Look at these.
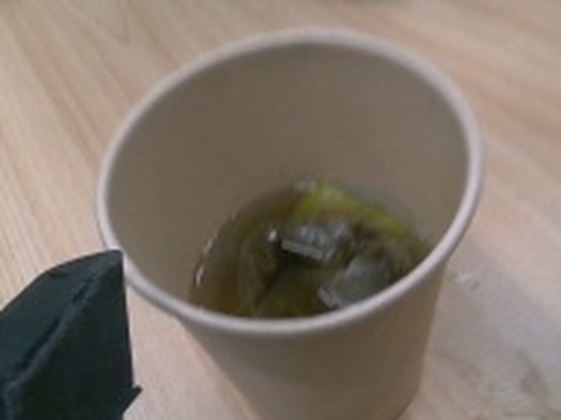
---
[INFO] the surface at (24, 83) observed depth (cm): 29
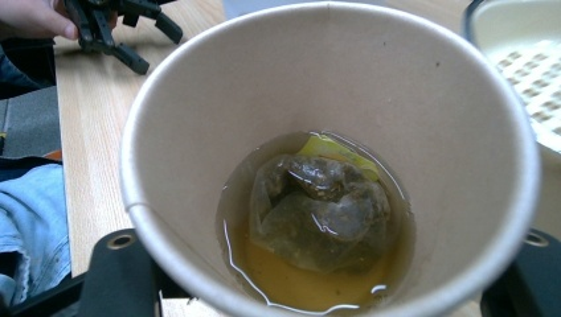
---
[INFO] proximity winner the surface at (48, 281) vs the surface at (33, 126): surface at (48, 281)
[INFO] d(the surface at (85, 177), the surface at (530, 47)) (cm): 35
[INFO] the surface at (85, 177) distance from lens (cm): 26
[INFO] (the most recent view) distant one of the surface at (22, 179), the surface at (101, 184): surface at (22, 179)
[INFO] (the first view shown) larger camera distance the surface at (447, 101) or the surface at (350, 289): surface at (350, 289)
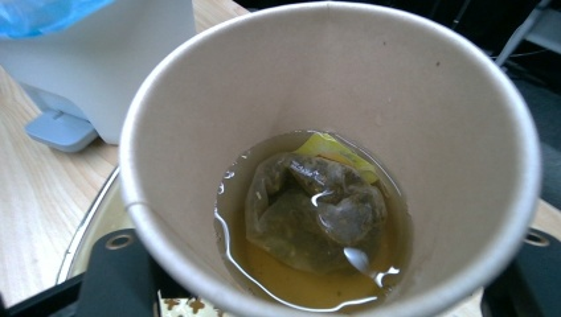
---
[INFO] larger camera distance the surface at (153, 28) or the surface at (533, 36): surface at (533, 36)
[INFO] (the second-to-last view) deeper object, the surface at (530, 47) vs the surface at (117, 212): surface at (117, 212)
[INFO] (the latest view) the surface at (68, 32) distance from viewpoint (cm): 22
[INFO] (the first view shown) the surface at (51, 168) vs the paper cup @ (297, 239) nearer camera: paper cup @ (297, 239)
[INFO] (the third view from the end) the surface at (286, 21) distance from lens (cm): 29
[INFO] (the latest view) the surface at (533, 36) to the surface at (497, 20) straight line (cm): 31
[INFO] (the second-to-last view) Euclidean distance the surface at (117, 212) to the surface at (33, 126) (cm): 153
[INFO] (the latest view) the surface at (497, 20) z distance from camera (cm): 165
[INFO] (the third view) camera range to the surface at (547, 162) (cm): 126
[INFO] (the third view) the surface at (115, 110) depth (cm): 29
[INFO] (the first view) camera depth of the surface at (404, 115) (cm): 14
